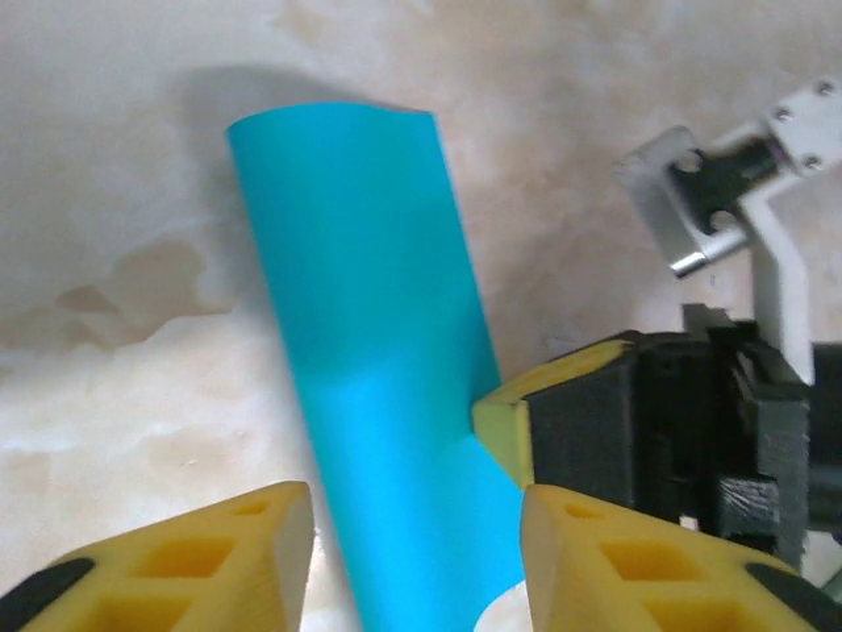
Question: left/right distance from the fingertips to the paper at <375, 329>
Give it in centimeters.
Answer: left 1.4 centimeters

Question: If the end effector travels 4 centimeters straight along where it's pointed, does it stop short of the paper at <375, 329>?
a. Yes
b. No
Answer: a

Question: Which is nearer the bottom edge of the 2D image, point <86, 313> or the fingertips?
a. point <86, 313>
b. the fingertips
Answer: b

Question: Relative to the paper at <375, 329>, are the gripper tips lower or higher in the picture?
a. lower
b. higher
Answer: a

